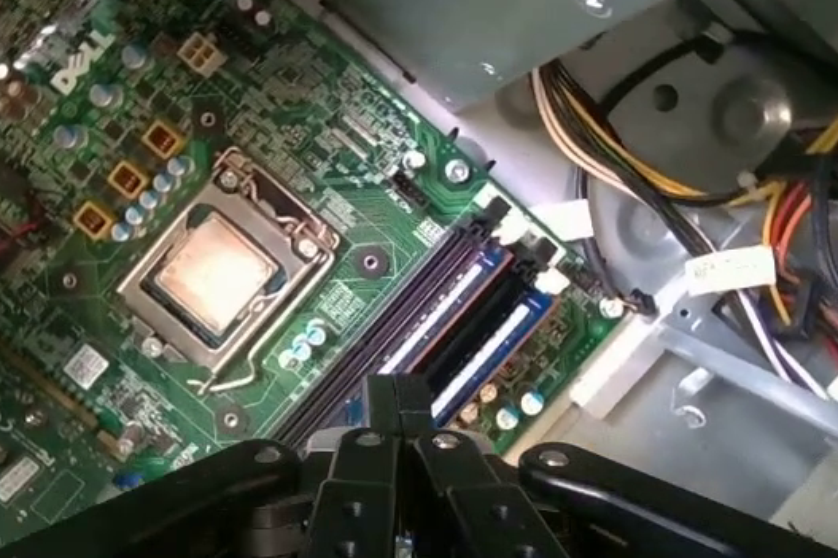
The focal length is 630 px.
Q1. width of the processor socket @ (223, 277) less than 0.2 m? Yes or no?
A1. yes

Q2. Would moving the processor socket left or right bring it to the horizontal centre of the image?
A2. right

